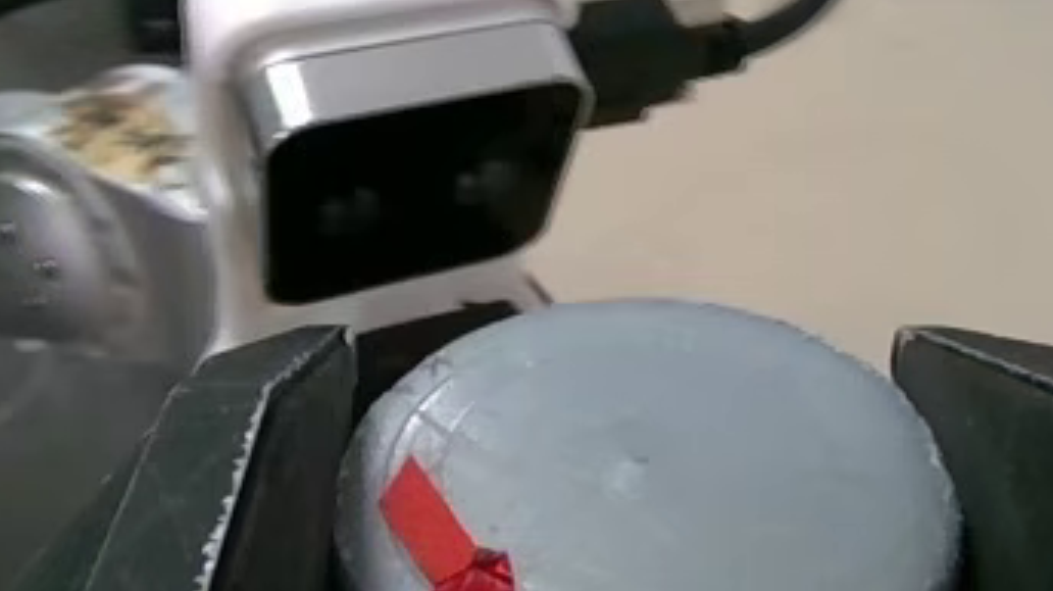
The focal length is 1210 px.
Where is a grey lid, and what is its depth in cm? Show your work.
Pixel: (717, 500)
Edges: (341, 554), (956, 554)
Size in the image = 956 − 341 = 615 px
Real size ≈ 4.2 cm
Distance = focal length × real size / size in the image = 1210 × 4.2 / 615 = 8.3 cm
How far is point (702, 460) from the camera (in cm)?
8.9
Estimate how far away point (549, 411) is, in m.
0.093
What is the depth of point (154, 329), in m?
0.269
